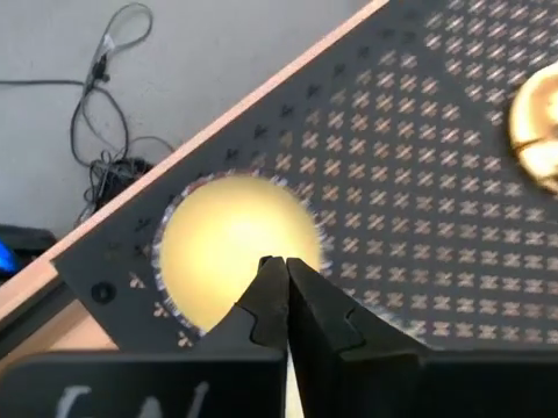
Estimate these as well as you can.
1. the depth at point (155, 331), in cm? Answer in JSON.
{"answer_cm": 15.1}
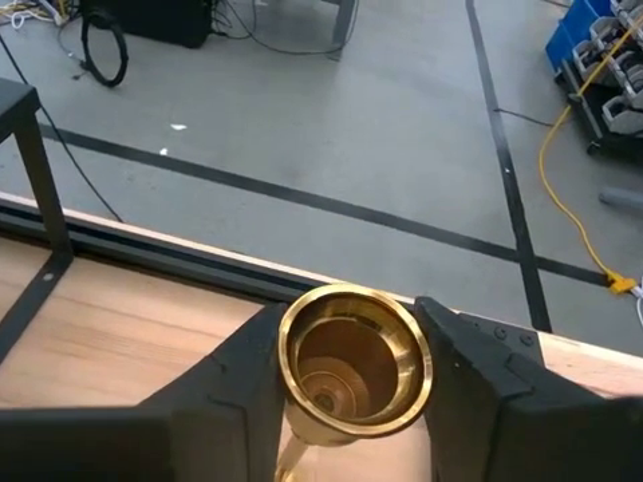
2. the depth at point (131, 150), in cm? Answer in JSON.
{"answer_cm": 162.1}
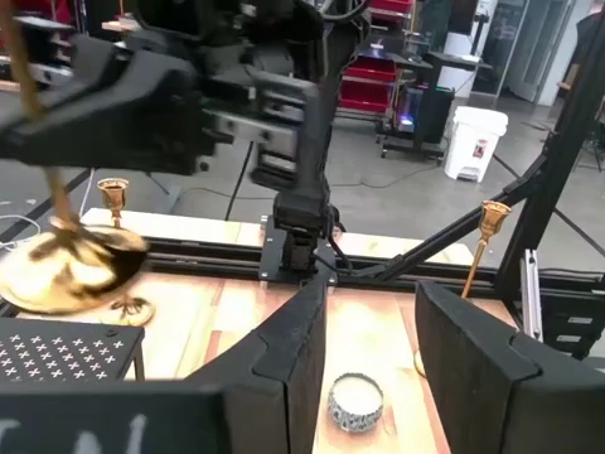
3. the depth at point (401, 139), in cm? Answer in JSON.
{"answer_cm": 407.4}
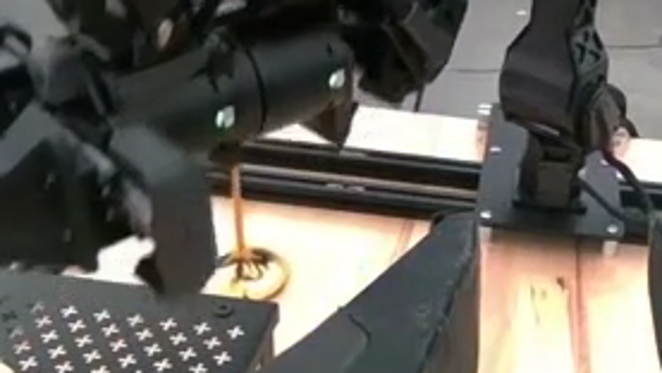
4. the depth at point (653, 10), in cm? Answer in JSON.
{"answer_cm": 331.1}
